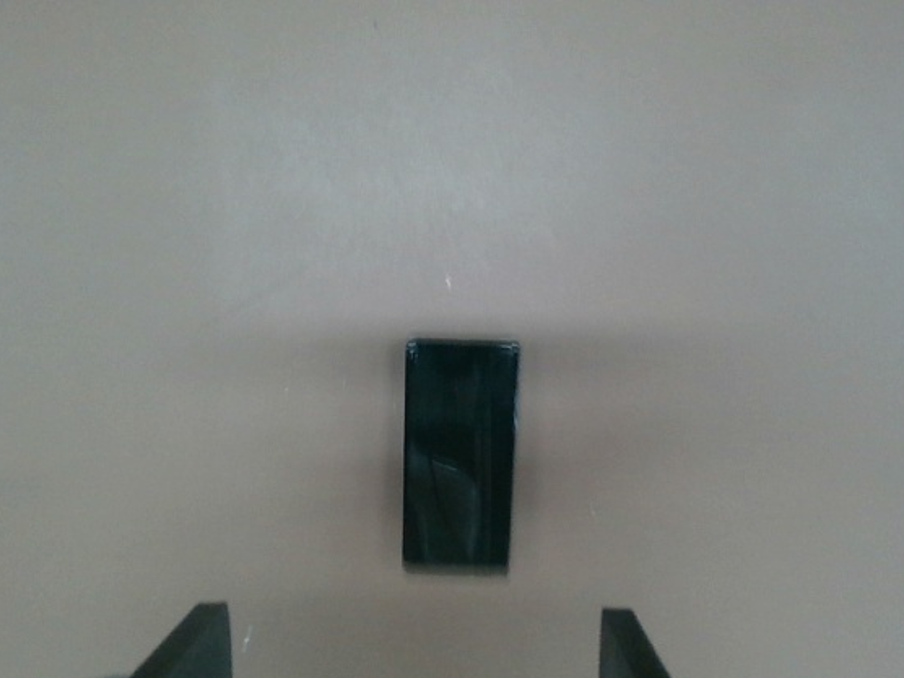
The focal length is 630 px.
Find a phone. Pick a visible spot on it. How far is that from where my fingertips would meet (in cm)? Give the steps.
Where the fingertips would meet: at (421, 621), depth ≈ 16.4 cm
Phone: at (459, 454), depth ≈ 39.9 cm
Ahead = object depth - fingertip depth = 39.9 - 16.4 = 23.5 cm
Right of the fingertips ≈ 0.9 cm
Down from the fingertips ≈ -2.1 cm
Distance = √(ahead² + right² + down²) = √(23.5² + 0.9² + (-2.1)²) = 23.6 cm
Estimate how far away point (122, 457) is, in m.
0.40
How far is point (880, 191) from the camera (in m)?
0.38
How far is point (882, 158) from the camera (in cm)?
37.8
